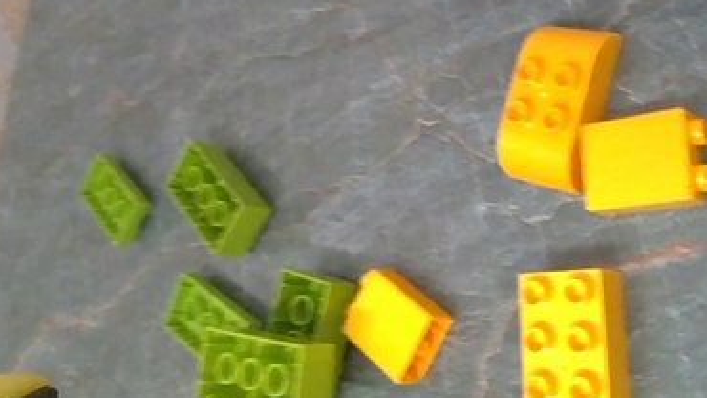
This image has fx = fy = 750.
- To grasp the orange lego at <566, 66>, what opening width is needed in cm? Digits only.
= 4
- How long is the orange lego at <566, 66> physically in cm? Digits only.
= 6
